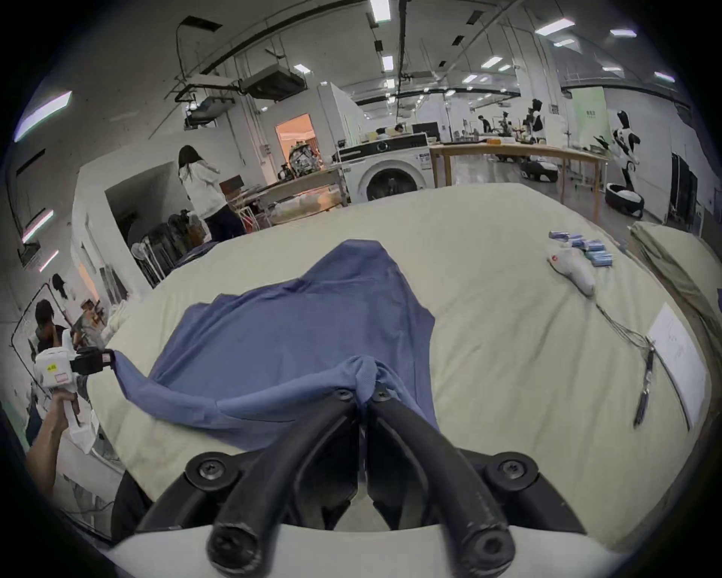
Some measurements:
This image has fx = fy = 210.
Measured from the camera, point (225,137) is 4.23m away.
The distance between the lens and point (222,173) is 4.37m.
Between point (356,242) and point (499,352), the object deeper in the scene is point (356,242).
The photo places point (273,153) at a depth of 5.23m.
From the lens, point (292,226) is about 0.91m away.
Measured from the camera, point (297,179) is 1.42m away.
